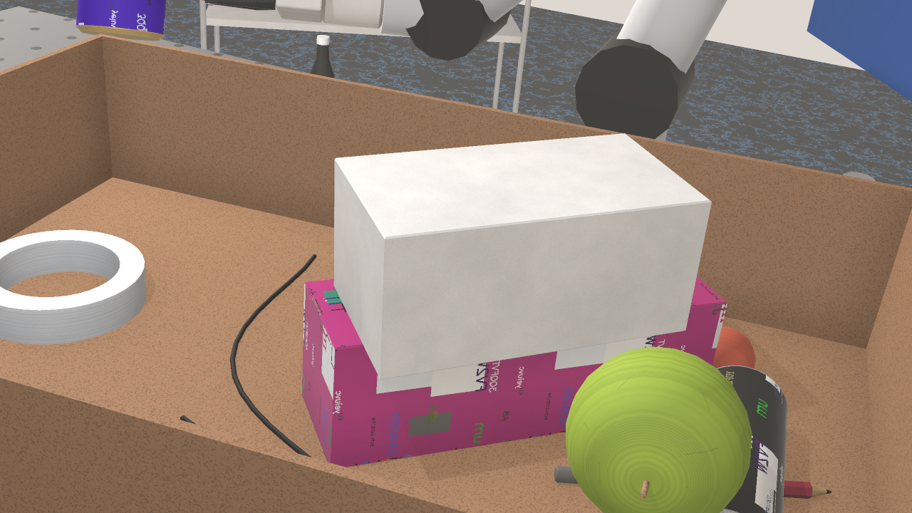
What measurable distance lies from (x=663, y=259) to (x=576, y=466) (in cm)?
12.3

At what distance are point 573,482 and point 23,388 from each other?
28.1 cm

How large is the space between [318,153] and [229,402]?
0.246m

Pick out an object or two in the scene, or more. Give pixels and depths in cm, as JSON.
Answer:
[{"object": "box", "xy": [512, 250], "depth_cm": 47.0}]

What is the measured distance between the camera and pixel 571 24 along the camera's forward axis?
489.2 centimetres

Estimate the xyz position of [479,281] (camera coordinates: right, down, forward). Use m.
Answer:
(0.011, 0.012, 0.472)

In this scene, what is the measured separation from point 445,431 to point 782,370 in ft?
0.804

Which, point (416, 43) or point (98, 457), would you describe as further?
point (416, 43)

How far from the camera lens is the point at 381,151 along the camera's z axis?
0.745 metres

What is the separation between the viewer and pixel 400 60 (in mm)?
4135

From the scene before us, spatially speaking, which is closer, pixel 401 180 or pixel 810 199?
pixel 401 180

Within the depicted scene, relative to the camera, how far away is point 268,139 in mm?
770

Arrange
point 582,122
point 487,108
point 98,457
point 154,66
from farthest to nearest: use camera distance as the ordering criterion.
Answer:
point 582,122 > point 154,66 > point 487,108 > point 98,457

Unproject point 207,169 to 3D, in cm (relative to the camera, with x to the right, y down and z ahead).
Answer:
(-19.5, -6.8, 79.9)

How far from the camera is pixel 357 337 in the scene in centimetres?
50.9

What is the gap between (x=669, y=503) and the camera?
416 mm

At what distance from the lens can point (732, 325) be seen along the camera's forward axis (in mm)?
706

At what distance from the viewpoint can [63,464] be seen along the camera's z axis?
39.5 cm
